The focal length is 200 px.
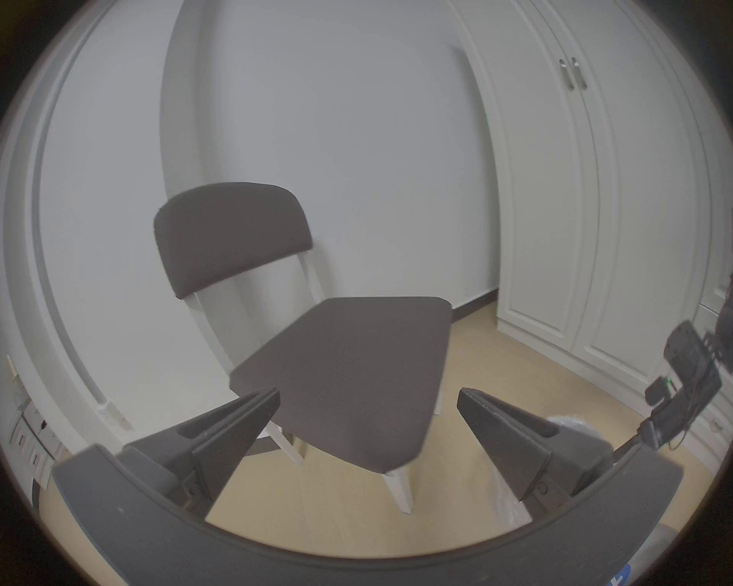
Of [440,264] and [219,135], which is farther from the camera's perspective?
[440,264]

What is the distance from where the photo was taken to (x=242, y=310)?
627 millimetres

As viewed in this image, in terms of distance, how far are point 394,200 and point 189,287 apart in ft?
2.398

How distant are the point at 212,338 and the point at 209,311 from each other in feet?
0.373

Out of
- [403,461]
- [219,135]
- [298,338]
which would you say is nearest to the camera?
[403,461]

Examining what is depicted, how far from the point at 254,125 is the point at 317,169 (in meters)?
0.282

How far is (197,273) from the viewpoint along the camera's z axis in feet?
0.937

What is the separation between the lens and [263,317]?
27.34 inches

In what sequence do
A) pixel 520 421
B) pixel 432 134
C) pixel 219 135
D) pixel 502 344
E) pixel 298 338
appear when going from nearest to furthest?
pixel 520 421 → pixel 298 338 → pixel 219 135 → pixel 432 134 → pixel 502 344

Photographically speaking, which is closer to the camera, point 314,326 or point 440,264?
point 314,326

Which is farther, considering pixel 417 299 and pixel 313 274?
pixel 313 274

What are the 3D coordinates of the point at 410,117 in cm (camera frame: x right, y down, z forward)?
(18.5, -74.2, 64.6)

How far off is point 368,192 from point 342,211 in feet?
0.415

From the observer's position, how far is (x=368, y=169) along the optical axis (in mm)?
673

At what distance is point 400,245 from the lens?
81.3cm

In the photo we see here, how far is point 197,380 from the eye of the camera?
0.406m

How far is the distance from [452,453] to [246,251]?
2.510 feet

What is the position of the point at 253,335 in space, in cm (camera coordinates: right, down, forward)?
(-42.3, 15.9, 67.3)

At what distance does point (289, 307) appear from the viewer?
72.2 cm

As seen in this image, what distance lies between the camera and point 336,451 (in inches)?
7.49

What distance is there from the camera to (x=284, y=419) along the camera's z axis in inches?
9.22

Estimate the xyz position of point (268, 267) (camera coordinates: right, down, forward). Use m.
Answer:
(-0.347, -0.094, 0.656)

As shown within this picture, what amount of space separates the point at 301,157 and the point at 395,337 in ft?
2.162
